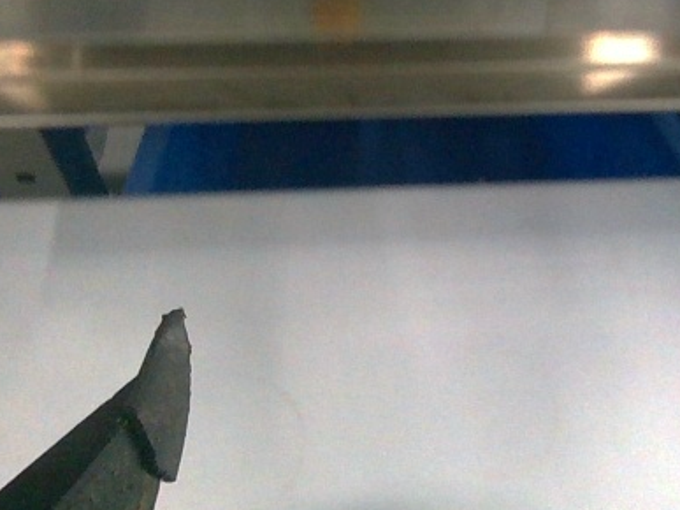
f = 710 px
The actual distance between the point at 371,306 and the point at 252,234 is close to 2.6 in.
From the camera's viewpoint, the closer of the point at 252,234 and the point at 137,83 is the point at 137,83.
Looking at the point at 443,301 and the point at 410,461, the one further back is the point at 443,301.
The distance of the point at 520,282 from the point at 443,301 is about 1.4 in.
In this image, the point at 520,282 is behind the point at 651,470 by roughly 2.1 in.
Measured from the camera, the point at 371,306 is 11.7 in away.
The distance of the point at 137,83 from the point at 410,461 is about 6.6 in.
